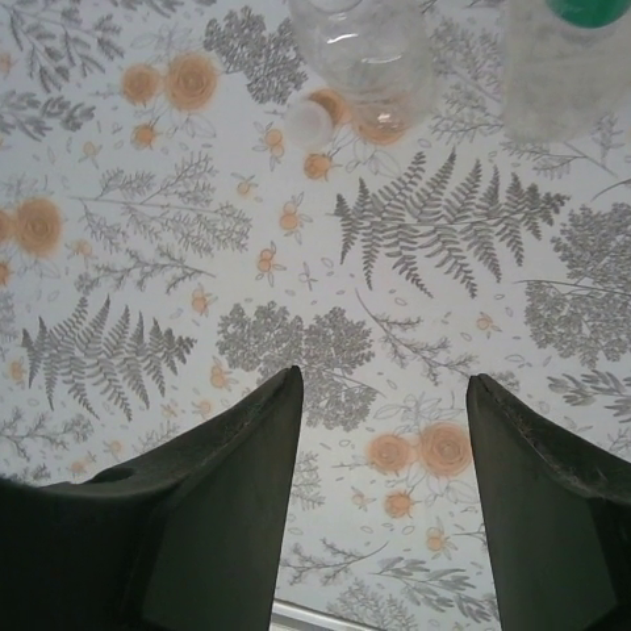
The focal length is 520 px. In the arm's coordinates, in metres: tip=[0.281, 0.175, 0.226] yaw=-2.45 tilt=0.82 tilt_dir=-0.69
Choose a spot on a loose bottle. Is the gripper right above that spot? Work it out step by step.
Loose bottle: pixel (362, 54)
Going straight down, the gripper lands at: (449, 322)
Gap right in the image ≈ -0.033 m
Gap up in the image ≈ 0.135 m
Image right, in the arm's axes = (cos(yaw), sin(yaw)) = (cos(-2.45), sin(-2.45)) = (-0.770, -0.638)
Image up, in the arm's axes = (-sin(yaw), cos(yaw)) = (0.638, -0.770)
Move = gap right * image right + gap up * image up = -0.033 * (-0.770, -0.638) + 0.135 * (0.638, -0.770) = (0.112, -0.083) m
New position = tip + move = (0.281, 0.175) + (0.112, -0.083) = (0.393, 0.092) m
Distance to move = sqrt(0.112^2 + (-0.083)^2) = 0.139 m
Lined up (within 0.02 m)? 0.139 >= 0.02, so no
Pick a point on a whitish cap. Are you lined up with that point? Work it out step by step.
Whitish cap: pixel (310, 118)
Going straight down, the gripper lands at: (449, 322)
Gap right in the image ≈ -0.098 m
Gap up in the image ≈ 0.141 m
Image right, in the arm's axes = (cos(yaw), sin(yaw)) = (cos(-2.45), sin(-2.45)) = (-0.770, -0.638)
Image up, in the arm's axes = (-sin(yaw), cos(yaw)) = (0.638, -0.770)
Move = gap right * image right + gap up * image up = -0.098 * (-0.770, -0.638) + 0.141 * (0.638, -0.770) = (0.165, -0.046) m
New position = tip + move = (0.281, 0.175) + (0.165, -0.046) = (0.446, 0.129) m
Distance to move = sqrt(0.165^2 + (-0.046)^2) = 0.171 m
Lined up (within 0.02 m)? 0.171 >= 0.02, so no
